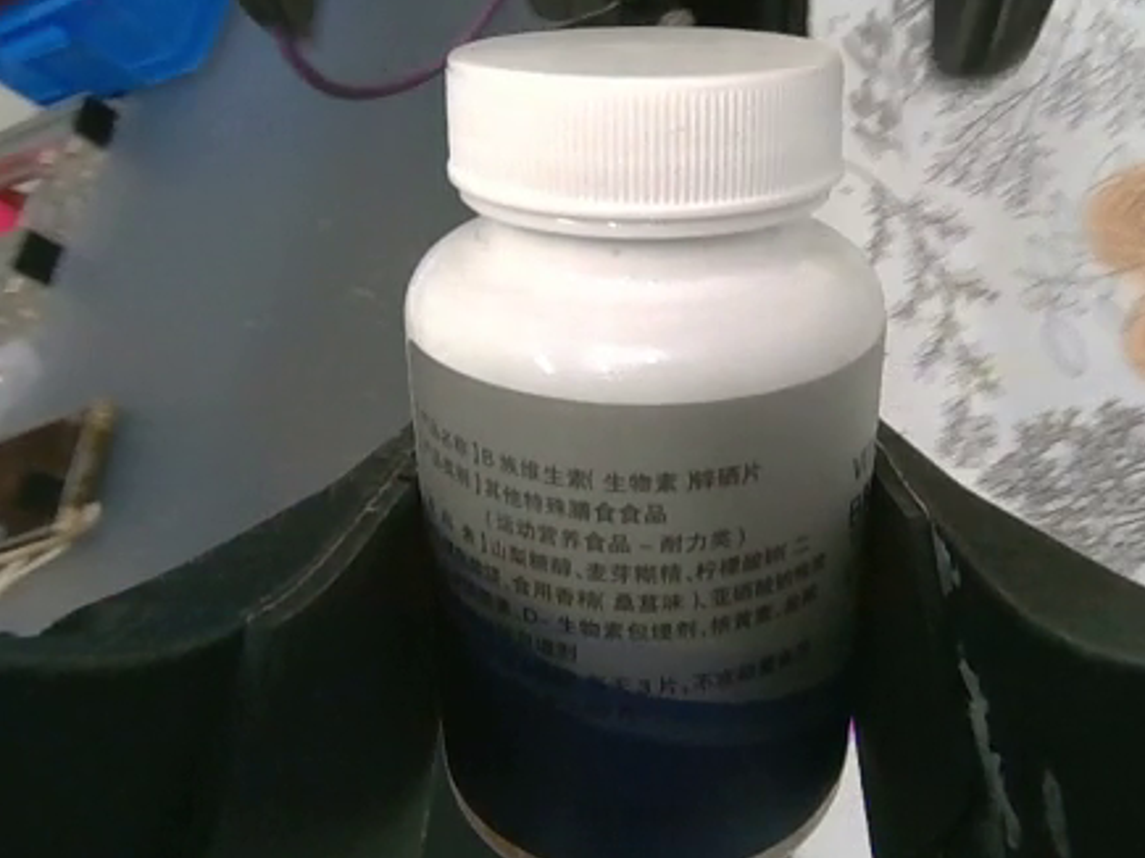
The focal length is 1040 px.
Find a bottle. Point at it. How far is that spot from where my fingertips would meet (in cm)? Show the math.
Where the fingertips would meet: at (652, 423), depth ~ 14.9 cm
Bottle: at (646, 343), depth ~ 9.0 cm
Forward = object depth - fingertip depth = 9.0 - 14.9 = -5.9 cm
Right of the fingertips ~ 0.0 cm
Down from the fingertips ~ -1.5 cm
Straight-line distance = sqrt(forward**2 + right**2 + down**2) = sqrt((-5.9)**2 + 0.0**2 + (-1.5)**2) = 6.1 cm
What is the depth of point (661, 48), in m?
0.105
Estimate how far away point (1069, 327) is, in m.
0.310
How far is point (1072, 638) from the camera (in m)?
0.068
